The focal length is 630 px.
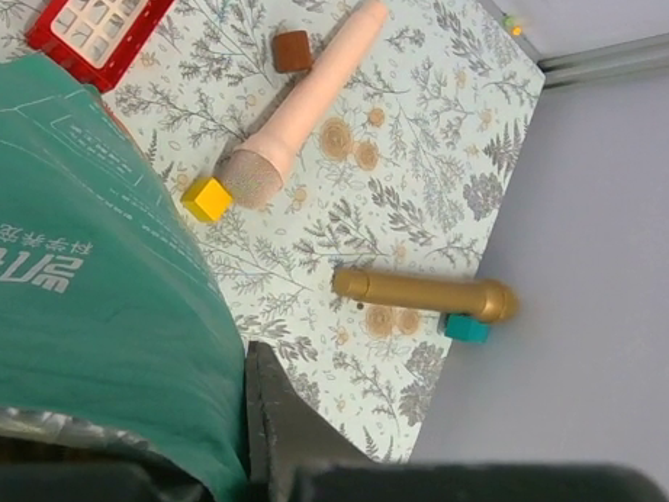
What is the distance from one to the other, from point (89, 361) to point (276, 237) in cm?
46.2

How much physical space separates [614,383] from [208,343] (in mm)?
589

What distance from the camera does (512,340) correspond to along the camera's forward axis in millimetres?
709

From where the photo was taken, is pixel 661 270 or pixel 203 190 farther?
pixel 661 270

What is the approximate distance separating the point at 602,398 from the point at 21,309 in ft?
2.019

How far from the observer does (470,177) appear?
71.7 cm

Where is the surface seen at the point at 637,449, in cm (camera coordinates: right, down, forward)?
(26.2, 17.4, 57.9)

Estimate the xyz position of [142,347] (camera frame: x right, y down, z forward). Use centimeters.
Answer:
(-3.1, 1.6, 9.7)

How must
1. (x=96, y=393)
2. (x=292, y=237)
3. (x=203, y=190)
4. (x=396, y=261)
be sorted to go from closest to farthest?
(x=96, y=393) → (x=203, y=190) → (x=292, y=237) → (x=396, y=261)

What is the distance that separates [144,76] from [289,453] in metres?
0.441

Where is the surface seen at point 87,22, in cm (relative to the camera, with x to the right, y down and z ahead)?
(-17.7, -16.4, 43.4)

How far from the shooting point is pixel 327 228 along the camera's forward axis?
1.932 ft

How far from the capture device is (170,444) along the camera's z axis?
80 millimetres

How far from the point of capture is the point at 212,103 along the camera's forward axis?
0.505m

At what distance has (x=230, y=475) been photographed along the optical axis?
0.234 ft

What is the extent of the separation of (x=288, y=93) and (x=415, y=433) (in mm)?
378

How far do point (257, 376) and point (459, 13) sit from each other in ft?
2.156

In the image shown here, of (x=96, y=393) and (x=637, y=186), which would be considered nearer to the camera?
(x=96, y=393)

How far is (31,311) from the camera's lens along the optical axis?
0.096 metres

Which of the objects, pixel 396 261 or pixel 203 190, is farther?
pixel 396 261

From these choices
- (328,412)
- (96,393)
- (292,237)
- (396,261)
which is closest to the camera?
(96,393)

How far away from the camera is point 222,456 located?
78mm

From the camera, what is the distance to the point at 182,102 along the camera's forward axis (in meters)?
0.487
